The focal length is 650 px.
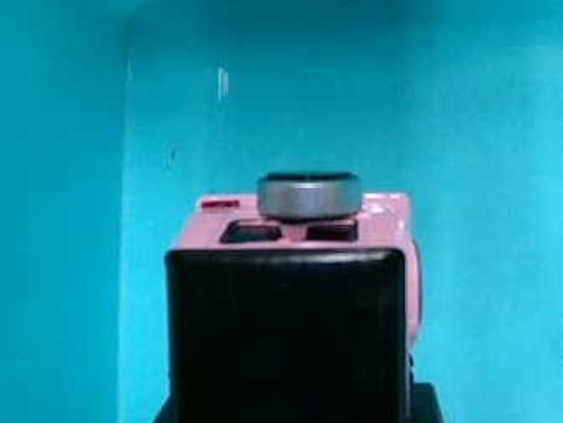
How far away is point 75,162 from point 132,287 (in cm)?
4.7

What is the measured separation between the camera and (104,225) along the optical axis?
0.22m

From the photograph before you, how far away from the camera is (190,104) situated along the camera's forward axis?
0.716 ft

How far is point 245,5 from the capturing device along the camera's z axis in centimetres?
21.3

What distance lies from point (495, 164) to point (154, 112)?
115 mm

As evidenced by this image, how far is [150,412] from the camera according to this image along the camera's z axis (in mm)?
223

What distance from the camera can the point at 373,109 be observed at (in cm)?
19.6

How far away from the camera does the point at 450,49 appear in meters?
0.19

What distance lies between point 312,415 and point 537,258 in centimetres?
9.5

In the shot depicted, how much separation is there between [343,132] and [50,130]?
0.09 meters

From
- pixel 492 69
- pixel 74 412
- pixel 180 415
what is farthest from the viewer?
pixel 74 412

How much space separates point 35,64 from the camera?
19.3 centimetres

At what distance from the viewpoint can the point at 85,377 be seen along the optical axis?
0.21 meters

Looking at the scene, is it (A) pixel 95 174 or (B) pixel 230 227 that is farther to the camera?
(A) pixel 95 174

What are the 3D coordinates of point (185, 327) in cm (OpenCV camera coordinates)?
(-1.7, 2.1, 12.0)

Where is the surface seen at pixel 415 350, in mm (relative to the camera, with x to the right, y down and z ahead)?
(41, 42, 193)

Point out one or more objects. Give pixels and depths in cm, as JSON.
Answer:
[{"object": "pink jeep toy", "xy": [302, 227], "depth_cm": 12.7}]

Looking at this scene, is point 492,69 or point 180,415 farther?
point 492,69
